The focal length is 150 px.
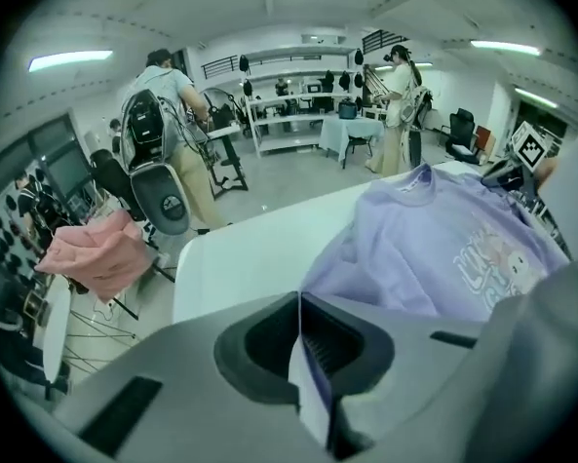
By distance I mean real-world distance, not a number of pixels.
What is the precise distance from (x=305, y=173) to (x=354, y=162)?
2.827 feet

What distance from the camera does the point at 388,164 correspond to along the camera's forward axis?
1420 mm

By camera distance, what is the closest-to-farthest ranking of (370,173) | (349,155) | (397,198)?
(397,198), (370,173), (349,155)

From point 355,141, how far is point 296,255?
7.005 feet

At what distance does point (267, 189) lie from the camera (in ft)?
5.834

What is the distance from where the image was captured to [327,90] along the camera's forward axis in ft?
6.152

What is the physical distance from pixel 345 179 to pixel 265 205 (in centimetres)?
106.4

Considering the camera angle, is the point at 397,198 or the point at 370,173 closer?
the point at 397,198

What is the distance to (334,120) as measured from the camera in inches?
63.33

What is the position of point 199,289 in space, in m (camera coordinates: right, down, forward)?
(-0.105, 0.069, 0.154)

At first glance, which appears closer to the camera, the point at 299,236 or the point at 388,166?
the point at 299,236

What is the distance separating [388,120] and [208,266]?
1826 millimetres

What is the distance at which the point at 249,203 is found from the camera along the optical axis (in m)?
1.631

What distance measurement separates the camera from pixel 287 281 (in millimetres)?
153

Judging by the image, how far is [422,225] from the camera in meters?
0.158

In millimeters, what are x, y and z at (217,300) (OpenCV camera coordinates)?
(-77, 75, 145)

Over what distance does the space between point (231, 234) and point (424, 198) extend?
0.315m

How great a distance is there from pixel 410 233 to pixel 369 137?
2.266 m

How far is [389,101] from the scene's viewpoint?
3.157 feet

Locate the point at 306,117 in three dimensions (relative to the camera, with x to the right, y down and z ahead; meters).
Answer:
(0.279, -1.930, 2.079)

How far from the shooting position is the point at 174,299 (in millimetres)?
146

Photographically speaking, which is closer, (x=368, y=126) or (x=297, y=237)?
(x=297, y=237)

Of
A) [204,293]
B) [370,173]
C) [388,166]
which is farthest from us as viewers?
[370,173]
